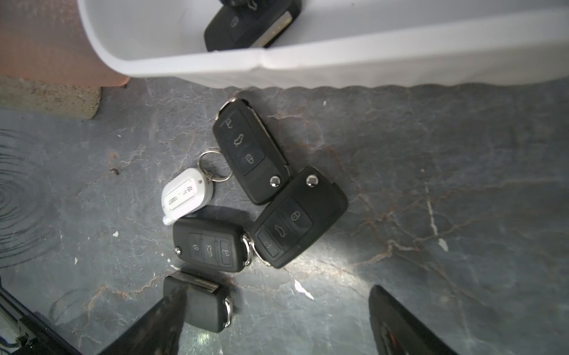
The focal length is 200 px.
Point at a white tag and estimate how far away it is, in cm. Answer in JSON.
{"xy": [187, 197], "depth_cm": 15.5}
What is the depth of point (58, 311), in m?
0.317
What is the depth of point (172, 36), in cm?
13.0
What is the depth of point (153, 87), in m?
0.180
